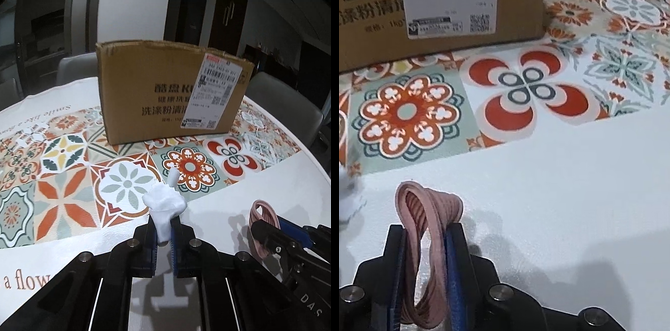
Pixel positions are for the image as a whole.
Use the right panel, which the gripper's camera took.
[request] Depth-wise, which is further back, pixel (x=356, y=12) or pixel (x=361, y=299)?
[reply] pixel (x=356, y=12)
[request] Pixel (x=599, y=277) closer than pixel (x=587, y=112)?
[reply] Yes
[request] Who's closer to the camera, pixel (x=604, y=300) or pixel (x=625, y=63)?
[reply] pixel (x=604, y=300)
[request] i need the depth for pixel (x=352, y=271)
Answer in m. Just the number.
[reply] 0.145
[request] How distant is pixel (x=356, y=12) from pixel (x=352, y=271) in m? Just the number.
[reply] 0.188
